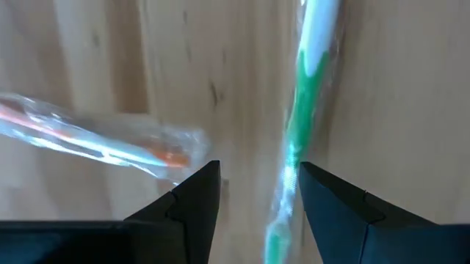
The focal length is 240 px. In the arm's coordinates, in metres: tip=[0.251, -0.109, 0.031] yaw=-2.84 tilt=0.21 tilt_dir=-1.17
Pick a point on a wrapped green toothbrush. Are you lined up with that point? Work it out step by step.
Wrapped green toothbrush: at (297, 139)
Spot straight below the gripper: (255, 161)
Error right in the picture ~ 0.022 m
Error up in the picture ~ 0.013 m
Picture right, in the arm's axes = (cos(yaw), sin(yaw)) = (cos(-2.84), sin(-2.84)) = (-0.955, -0.297)
Picture up, in the arm's axes = (-sin(yaw), cos(yaw)) = (0.297, -0.955)
Move = error right * picture right + error up * picture up = 0.022 * (-0.955, -0.297) + 0.013 * (0.297, -0.955) = (-0.017, -0.019) m
Target = tip + move = (0.251, -0.109) + (-0.017, -0.019) = (0.234, -0.128) m
Length of the move = sqrt((-0.017)**2 + (-0.019)**2) = 0.025 m
Lined up (within 0.02 m)? 0.025 >= 0.02, so no
